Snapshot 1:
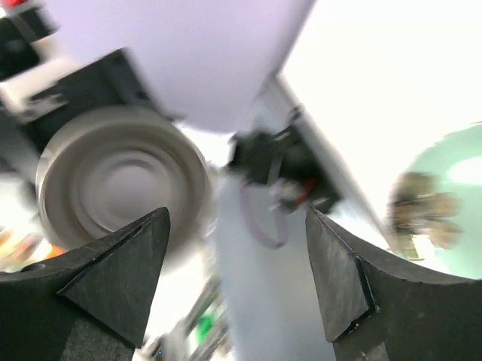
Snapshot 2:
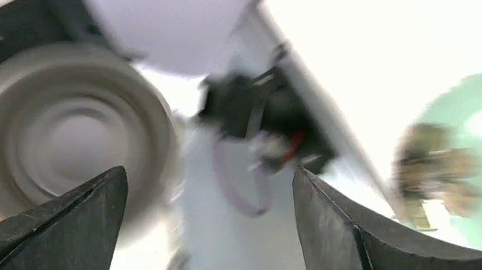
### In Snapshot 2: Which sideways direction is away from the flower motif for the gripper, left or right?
left

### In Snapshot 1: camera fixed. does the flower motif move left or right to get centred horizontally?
left

